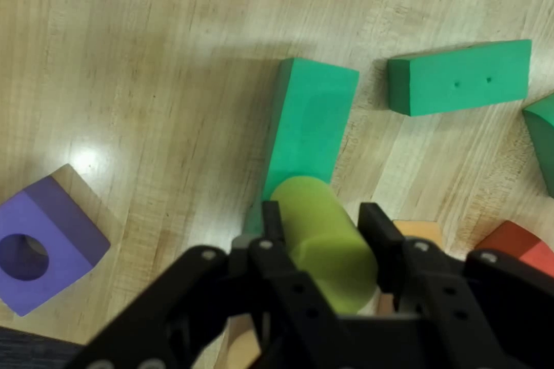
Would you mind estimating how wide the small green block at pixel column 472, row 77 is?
about 0.037 m

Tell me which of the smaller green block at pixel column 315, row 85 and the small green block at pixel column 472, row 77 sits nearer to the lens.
the smaller green block

